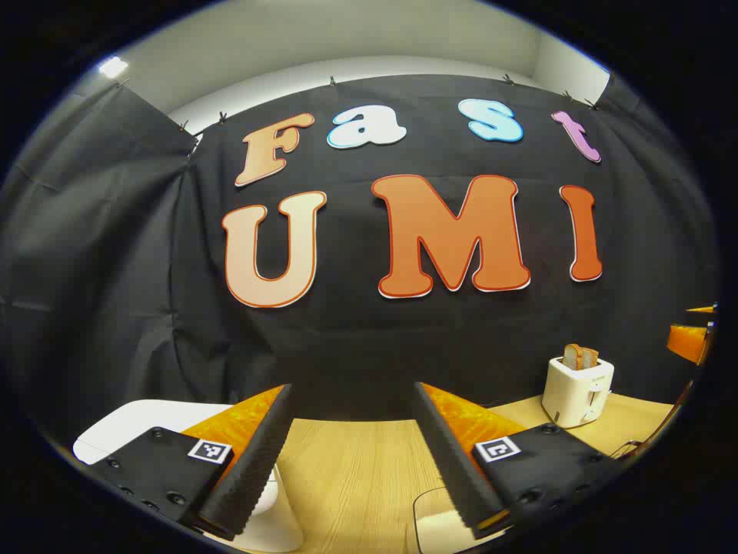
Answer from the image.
Is the surface at 355,275 at a shallower depth than the surface at 201,295? Reply YES or NO. YES.
Estimate depth: the surface at 270,154. Measure in cm. Round it. 70 centimetres.
Compare the depth of the surface at 211,131 and the surface at 162,289; which is closer to the camera? The surface at 162,289.
Give the 3D distance separating the surface at 270,154 and the surface at 201,295. Measure in cm. Round it. 61 centimetres.
Distance of the surface at 289,382 from the lens? Measure in cm. Round it. 59 centimetres.
So how far away from us is the surface at 357,385 in this picture? Measure in cm. Round it. 56 centimetres.
